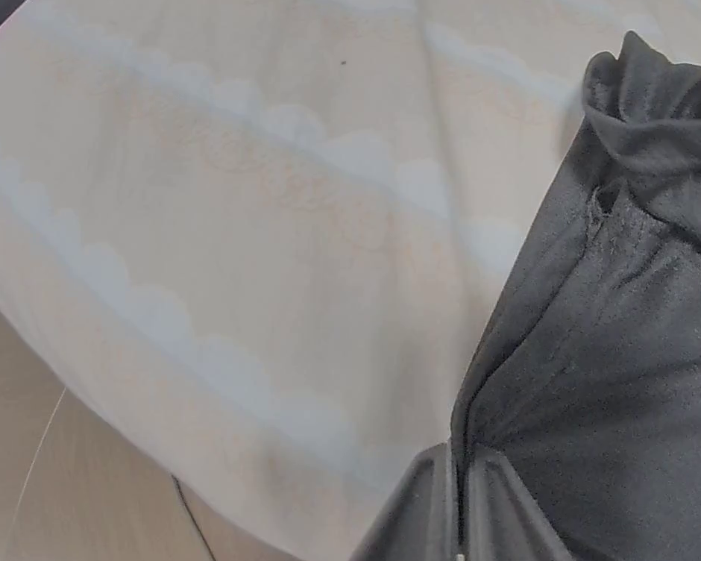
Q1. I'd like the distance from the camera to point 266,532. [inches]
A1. 4.1 in

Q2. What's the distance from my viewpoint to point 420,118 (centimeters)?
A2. 12.8 cm

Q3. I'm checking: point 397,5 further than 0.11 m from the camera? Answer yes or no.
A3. yes

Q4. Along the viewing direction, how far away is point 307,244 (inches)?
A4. 4.7 in

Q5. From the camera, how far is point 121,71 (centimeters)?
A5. 15.7 cm

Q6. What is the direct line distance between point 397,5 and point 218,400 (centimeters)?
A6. 17.1 cm

